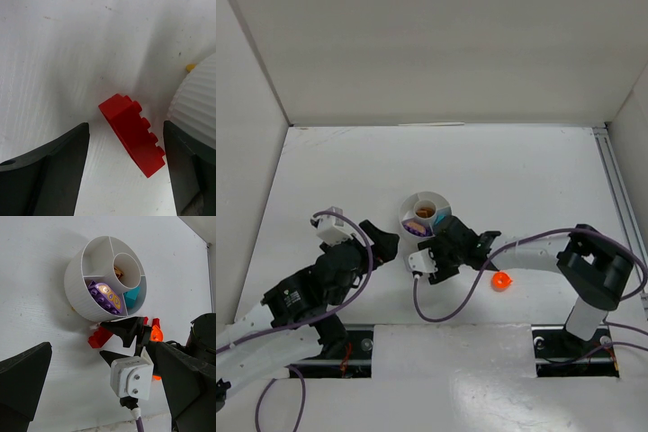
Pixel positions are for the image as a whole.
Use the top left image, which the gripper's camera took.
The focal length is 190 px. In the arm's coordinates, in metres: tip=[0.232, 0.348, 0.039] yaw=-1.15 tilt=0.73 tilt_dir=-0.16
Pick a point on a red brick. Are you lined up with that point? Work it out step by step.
Red brick: pixel (132, 134)
Spot straight below the gripper: (126, 126)
Offset right in the picture ≈ -0.001 m
Offset up in the picture ≈ -0.001 m
Picture right, in the arm's axes = (cos(yaw), sin(yaw)) = (cos(-1.15), sin(-1.15)) = (0.408, -0.913)
Picture up, in the arm's axes = (-sin(yaw), cos(yaw)) = (0.913, 0.408)
Move = offset right · picture right + offset up · picture up = -0.001 · (0.408, -0.913) + (-0.001) · (0.913, 0.408) = (-0.001, 0.001) m
Goal = tip + move = (0.232, 0.348) + (-0.001, 0.001) = (0.231, 0.349) m
Distance to move = √((-0.001)² + 0.001²) = 0.001 m
Lined up (within 0.02 m)? 0.001 < 0.02, so yes
